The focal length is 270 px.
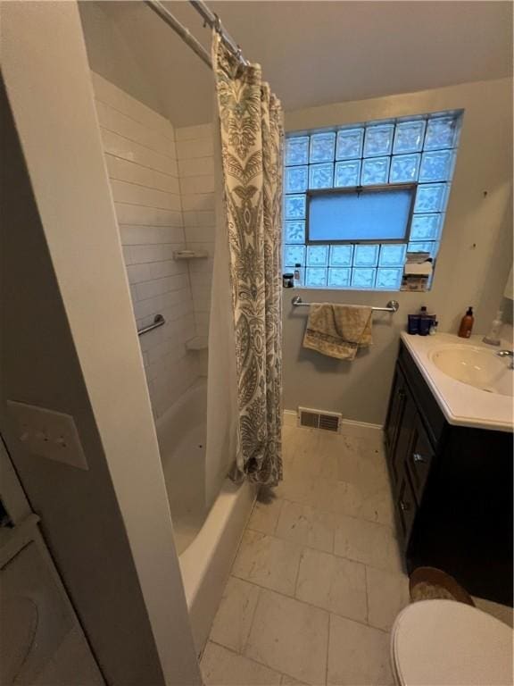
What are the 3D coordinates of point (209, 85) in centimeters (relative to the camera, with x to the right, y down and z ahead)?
(-26, -143, 150)

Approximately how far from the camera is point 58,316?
372mm

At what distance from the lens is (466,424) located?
3.03ft

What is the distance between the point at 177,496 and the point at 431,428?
1379mm

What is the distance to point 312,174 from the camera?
5.63 feet

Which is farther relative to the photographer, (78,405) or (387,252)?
(387,252)

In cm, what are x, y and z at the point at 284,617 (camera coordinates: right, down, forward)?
(11, 114, 112)

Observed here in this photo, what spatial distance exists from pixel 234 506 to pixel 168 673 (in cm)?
59

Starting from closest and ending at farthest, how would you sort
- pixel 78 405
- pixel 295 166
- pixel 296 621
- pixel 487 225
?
pixel 78 405
pixel 296 621
pixel 487 225
pixel 295 166

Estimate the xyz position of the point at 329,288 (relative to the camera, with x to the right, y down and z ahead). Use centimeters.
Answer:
(49, -37, 183)

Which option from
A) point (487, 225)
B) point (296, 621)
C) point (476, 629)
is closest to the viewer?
point (476, 629)

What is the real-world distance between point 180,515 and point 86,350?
142 cm

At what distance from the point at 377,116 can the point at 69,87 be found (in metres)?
1.67

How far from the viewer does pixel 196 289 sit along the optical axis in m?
2.05

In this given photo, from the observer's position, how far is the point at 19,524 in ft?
1.80

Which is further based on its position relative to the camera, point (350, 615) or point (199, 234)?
point (199, 234)

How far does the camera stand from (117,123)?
4.46 ft

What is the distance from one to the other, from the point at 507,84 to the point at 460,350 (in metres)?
1.28

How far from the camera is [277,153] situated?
114cm

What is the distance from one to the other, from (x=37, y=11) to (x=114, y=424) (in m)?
0.54

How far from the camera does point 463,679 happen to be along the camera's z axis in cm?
71

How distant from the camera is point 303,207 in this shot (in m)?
1.80

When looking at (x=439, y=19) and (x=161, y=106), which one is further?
(x=161, y=106)
